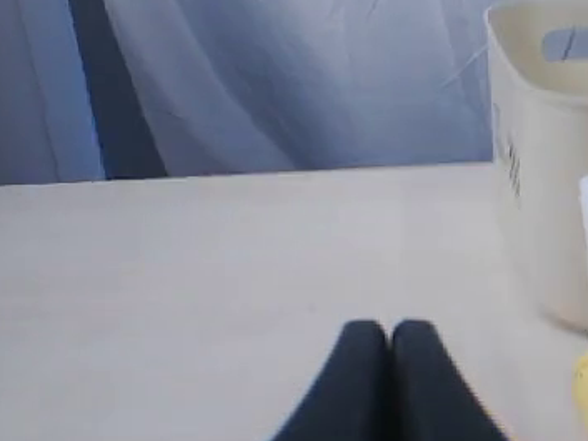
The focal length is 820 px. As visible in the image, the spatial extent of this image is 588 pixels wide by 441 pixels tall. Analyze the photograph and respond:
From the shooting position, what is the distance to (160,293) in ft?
1.842

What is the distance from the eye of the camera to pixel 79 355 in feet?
1.669

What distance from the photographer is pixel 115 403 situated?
0.466 meters

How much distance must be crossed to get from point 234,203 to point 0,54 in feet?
1.946

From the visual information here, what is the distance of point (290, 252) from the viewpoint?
0.591 meters

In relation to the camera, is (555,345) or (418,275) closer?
(555,345)

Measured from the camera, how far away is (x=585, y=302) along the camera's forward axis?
1.460 ft

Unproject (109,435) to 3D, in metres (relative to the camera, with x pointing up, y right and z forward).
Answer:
(-0.109, -0.093, 0.445)

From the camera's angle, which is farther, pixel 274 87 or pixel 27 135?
pixel 27 135

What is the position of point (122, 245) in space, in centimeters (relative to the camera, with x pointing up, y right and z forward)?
(-1.8, -12.5, 62.6)

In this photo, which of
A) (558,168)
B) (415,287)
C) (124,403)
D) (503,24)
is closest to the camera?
(558,168)

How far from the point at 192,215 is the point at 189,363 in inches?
7.54

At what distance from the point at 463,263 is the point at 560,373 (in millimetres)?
126

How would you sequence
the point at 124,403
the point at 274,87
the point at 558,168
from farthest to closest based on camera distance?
the point at 274,87
the point at 124,403
the point at 558,168

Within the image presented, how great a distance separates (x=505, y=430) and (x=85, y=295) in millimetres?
294

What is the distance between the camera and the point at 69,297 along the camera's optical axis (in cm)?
57.0

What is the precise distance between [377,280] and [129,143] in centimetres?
59.2

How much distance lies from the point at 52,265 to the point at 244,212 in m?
0.143

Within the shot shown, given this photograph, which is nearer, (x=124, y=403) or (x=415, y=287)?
(x=124, y=403)

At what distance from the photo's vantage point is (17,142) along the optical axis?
3.874 feet

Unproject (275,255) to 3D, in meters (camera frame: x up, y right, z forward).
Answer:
(-0.025, -0.013, 0.591)

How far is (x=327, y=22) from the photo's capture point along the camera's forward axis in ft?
2.686

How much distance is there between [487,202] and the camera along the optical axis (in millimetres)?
631
